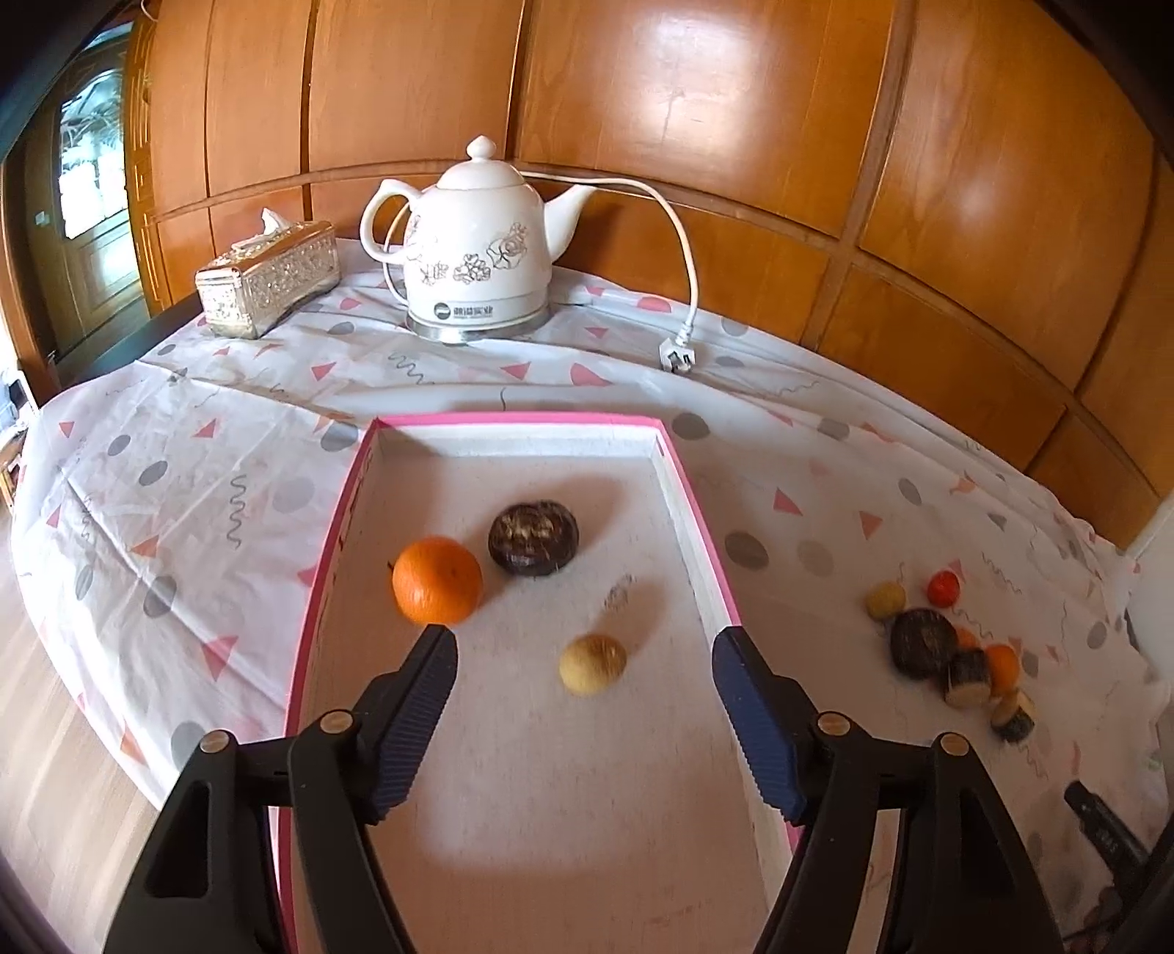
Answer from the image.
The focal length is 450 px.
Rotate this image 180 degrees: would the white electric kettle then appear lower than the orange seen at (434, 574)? yes
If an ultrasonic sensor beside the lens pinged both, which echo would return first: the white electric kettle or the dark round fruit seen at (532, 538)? the dark round fruit
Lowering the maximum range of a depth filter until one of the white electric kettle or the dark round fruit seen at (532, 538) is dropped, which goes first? the white electric kettle
